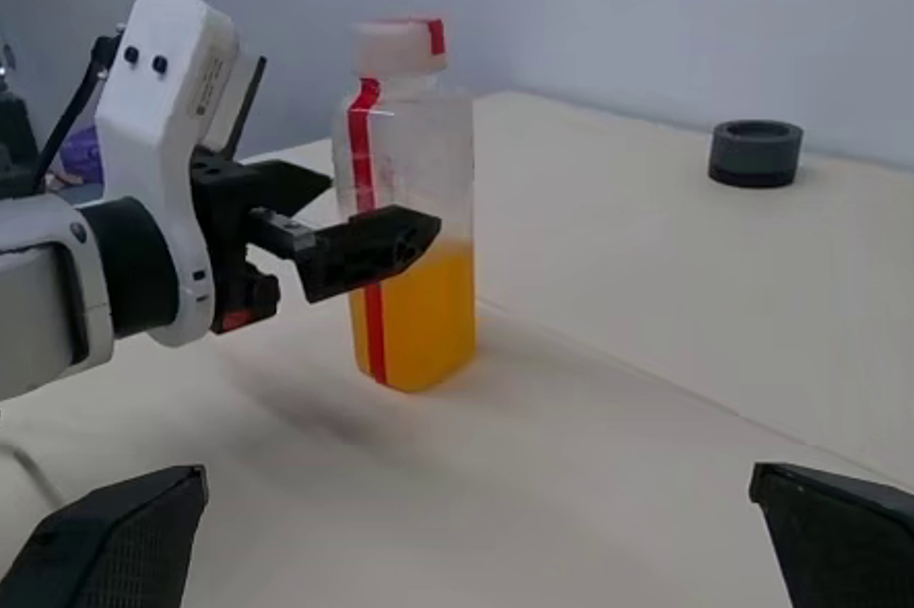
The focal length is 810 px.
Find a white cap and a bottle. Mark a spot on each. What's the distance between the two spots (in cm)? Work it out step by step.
White cap: at (405, 46), depth ~ 32.3 cm
Bottle: at (401, 128), depth ~ 32.4 cm
Difference across the image ~ 3.3 cm
Depth difference = 32.4 - 32.3 = 0.1 cm
Total distance = sqrt(difference across the image**2 + depth difference**2) = sqrt(3.3**2 + 0.1**2) = 3.3 cm
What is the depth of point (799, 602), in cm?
9.3
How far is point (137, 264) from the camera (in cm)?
28.5
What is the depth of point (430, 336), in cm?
38.1
